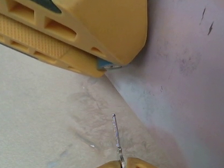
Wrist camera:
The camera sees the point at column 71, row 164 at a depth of 16.5 cm.
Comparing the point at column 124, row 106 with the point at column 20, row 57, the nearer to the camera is the point at column 124, row 106.
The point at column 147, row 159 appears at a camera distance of 16.3 cm.
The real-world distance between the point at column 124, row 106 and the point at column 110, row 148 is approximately 4.1 cm.
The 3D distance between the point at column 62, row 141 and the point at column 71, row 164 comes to 2.2 cm.
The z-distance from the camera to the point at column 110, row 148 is 17.1 cm.
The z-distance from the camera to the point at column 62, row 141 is 17.7 cm.
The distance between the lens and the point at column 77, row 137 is 17.9 cm.
